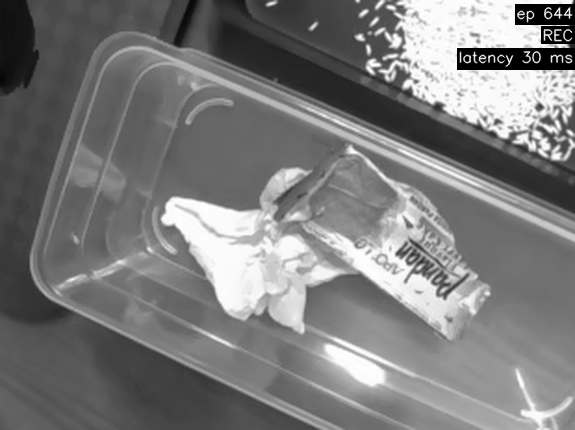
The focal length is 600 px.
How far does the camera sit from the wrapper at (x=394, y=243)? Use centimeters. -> The distance between the lens and the wrapper at (x=394, y=243) is 34.2 cm.
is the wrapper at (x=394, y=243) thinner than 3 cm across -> No.
